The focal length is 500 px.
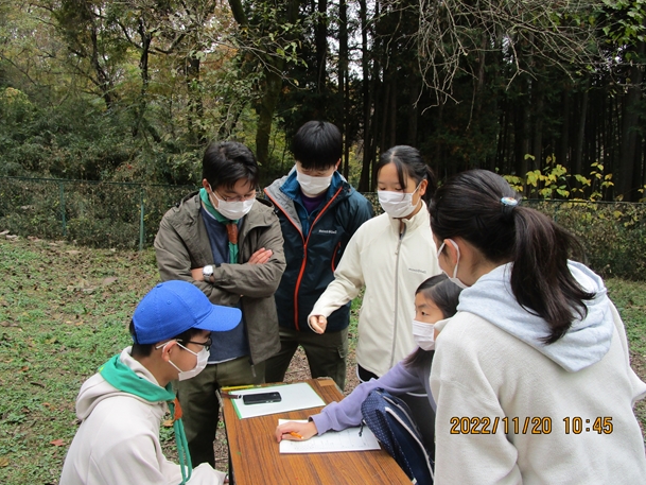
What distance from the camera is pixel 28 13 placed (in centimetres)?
1581

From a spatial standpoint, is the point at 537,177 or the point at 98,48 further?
the point at 98,48

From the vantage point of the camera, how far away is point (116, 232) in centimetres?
954

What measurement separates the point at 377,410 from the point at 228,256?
1151 mm

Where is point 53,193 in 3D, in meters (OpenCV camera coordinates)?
(-5.39, -0.98, 9.99)

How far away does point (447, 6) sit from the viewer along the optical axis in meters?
5.38

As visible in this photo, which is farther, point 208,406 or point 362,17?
point 362,17

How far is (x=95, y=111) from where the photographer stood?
1252 cm

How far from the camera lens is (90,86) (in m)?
14.3

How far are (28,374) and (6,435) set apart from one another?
3.53ft

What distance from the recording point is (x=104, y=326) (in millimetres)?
5784

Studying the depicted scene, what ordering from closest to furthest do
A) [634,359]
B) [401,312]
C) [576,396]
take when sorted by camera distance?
[576,396]
[401,312]
[634,359]

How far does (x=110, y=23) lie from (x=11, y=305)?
7129 millimetres

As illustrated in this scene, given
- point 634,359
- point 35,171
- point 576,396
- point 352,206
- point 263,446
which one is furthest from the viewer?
point 35,171

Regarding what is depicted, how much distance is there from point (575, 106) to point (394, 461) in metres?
19.5

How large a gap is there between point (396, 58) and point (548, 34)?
22.3ft

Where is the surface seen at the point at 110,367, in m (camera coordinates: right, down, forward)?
(-0.72, 0.43, 1.70)

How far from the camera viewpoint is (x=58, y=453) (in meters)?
3.31

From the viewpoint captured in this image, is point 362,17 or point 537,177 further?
point 362,17

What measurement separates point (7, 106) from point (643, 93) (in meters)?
15.3

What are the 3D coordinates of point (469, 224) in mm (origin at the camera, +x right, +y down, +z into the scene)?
(375, -46, 1292)

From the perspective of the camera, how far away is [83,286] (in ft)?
24.1

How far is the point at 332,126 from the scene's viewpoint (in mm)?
2733
